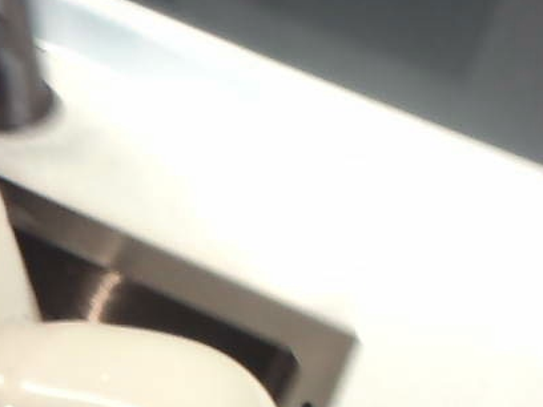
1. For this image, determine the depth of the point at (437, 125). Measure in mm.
339 millimetres
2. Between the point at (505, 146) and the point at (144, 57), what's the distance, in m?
0.230 metres
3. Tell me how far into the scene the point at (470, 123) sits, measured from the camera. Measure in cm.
32.8 centimetres
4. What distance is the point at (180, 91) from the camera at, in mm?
400 millimetres
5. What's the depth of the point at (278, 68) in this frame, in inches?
14.5 inches
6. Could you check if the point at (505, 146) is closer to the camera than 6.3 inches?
no
